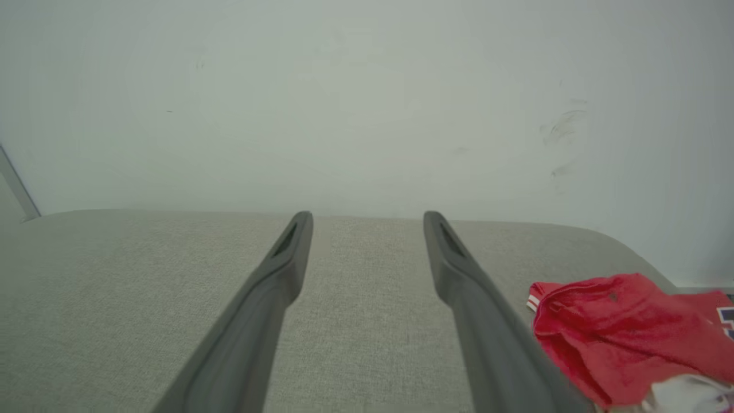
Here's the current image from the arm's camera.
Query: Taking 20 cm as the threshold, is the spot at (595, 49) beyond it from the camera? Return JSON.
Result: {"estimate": true}
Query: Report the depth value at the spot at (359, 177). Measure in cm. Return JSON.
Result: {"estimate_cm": 62.9}
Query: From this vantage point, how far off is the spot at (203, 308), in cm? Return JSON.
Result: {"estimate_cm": 28.7}
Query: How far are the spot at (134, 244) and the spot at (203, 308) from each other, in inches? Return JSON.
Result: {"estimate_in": 8.6}
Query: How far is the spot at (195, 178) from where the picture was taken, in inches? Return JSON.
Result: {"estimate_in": 27.1}
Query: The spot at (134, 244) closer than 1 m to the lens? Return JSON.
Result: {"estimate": true}
